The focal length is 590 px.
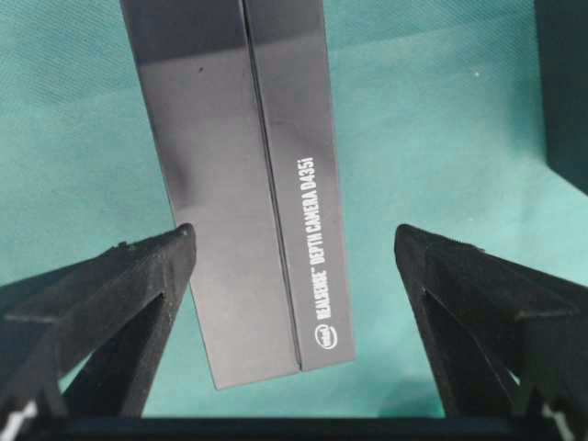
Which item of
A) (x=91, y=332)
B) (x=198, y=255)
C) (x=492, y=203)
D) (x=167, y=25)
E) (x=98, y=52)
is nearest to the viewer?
(x=91, y=332)

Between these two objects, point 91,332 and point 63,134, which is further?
point 63,134

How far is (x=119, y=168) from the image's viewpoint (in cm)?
25.2

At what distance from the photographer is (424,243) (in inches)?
5.47

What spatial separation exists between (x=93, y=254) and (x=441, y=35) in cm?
18.3

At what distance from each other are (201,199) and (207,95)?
0.03 m

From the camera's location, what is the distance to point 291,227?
0.18m

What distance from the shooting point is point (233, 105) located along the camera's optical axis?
161 mm

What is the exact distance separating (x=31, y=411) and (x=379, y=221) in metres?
0.22

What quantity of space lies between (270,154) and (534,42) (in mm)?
161

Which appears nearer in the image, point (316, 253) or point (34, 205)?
point (316, 253)

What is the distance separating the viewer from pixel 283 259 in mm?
187

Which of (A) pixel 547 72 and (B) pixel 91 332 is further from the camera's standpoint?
(A) pixel 547 72

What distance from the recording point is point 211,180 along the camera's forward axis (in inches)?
6.71

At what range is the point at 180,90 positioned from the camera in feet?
0.52

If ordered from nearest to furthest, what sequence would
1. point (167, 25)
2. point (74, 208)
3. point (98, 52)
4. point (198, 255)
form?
1. point (167, 25)
2. point (198, 255)
3. point (98, 52)
4. point (74, 208)

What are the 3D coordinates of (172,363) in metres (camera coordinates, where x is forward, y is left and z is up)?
(0.304, 0.058, -0.077)

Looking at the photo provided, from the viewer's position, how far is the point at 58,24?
0.22 meters

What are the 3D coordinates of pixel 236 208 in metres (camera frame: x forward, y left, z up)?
(0.176, 0.014, 0.002)

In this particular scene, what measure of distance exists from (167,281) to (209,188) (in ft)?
0.12

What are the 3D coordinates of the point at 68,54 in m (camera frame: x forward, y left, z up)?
(0.226, 0.084, 0.063)

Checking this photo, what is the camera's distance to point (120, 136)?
0.804 ft

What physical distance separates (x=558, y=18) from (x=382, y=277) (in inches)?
5.72
